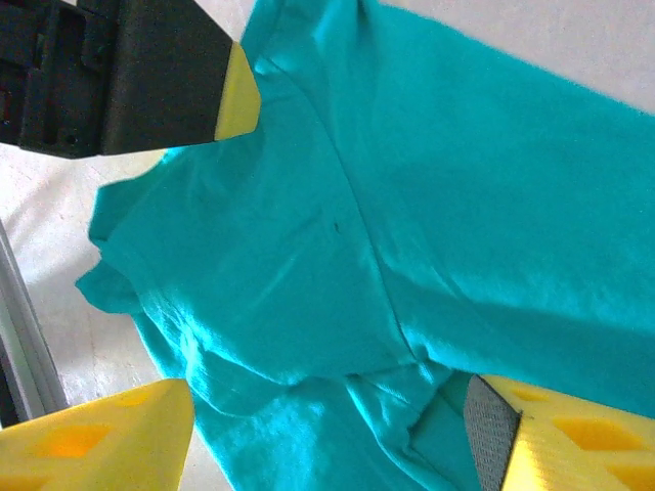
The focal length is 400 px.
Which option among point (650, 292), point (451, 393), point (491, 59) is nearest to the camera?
point (650, 292)

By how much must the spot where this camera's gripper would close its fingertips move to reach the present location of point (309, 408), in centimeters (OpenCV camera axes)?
(-0.7, 3.0, 7.0)

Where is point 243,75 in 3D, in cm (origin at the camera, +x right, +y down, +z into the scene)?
(-2.9, -6.2, 14.5)

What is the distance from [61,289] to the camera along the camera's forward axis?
0.879 ft

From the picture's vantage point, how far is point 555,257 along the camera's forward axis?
0.456ft

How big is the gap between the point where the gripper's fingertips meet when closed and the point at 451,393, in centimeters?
7.3

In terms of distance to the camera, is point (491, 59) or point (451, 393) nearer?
point (451, 393)

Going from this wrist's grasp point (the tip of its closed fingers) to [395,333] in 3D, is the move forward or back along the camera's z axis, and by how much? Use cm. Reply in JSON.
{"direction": "forward", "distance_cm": 6.1}

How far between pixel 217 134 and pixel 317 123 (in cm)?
5.9

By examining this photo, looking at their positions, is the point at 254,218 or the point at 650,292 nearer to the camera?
the point at 650,292

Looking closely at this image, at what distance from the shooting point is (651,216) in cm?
12.9

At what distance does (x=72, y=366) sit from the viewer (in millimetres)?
246

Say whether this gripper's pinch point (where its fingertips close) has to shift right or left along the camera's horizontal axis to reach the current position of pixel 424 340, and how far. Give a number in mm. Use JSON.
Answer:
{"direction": "right", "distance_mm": 36}

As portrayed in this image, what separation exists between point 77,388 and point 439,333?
218 mm

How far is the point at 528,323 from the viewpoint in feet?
0.453

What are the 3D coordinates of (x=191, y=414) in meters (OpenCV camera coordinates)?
(-0.031, 0.040, 0.095)

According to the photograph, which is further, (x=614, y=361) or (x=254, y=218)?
(x=254, y=218)

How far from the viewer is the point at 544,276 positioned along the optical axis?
0.453 ft

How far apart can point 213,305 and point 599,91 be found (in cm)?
17.8

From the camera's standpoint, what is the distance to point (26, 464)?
0.193ft

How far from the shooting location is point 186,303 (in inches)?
7.37

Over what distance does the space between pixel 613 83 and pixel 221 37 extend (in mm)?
142

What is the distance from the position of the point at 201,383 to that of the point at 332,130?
0.419ft

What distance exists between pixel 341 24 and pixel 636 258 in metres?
0.160

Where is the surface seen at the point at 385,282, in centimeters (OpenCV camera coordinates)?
(2.5, 1.4, 16.0)

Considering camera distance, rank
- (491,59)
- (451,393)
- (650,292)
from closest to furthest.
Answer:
(650,292), (451,393), (491,59)

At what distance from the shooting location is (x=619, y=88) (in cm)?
14.6
